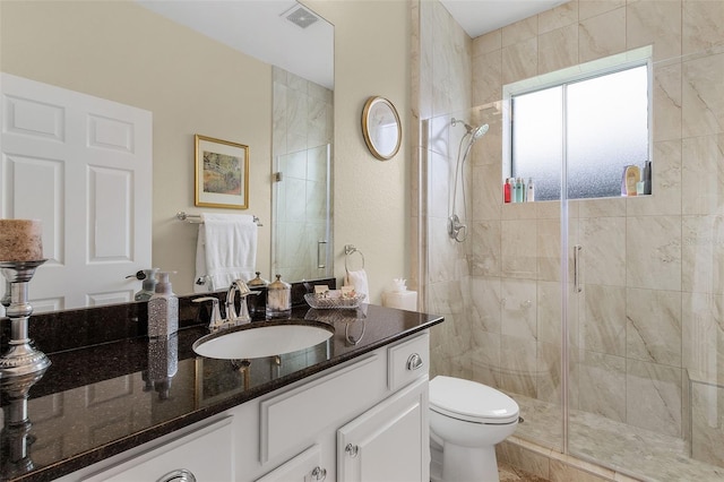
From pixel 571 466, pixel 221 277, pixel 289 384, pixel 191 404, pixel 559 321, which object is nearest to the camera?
pixel 191 404

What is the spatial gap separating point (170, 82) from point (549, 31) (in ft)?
8.21

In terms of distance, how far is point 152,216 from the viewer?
1.06 meters

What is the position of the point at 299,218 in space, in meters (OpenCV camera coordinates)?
(-0.27, -0.09, 1.54)

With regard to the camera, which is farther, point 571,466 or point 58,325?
point 571,466

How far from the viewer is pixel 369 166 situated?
190cm

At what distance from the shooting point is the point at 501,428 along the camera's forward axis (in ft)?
5.22

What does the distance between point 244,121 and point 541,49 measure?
2.24 metres

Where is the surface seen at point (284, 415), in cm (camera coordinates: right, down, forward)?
(-17, 38, 78)

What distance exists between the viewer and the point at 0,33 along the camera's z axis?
821 millimetres

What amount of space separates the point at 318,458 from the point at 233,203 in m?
0.85

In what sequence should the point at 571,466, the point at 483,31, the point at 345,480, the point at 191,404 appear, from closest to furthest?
the point at 191,404, the point at 345,480, the point at 571,466, the point at 483,31

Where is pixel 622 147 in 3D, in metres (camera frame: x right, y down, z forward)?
(1.68, -0.60, 2.31)

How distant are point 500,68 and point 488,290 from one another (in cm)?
165

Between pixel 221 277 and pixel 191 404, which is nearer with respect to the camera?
pixel 191 404

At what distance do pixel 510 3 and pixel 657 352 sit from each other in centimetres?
237

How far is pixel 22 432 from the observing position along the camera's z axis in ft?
1.71

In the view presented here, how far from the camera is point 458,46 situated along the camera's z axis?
8.59ft

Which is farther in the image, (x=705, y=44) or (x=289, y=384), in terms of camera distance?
(x=705, y=44)

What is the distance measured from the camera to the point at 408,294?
1.96m

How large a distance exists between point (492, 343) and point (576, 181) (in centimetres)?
122

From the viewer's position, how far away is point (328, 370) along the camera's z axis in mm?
889

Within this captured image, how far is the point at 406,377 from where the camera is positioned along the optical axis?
1.16 metres
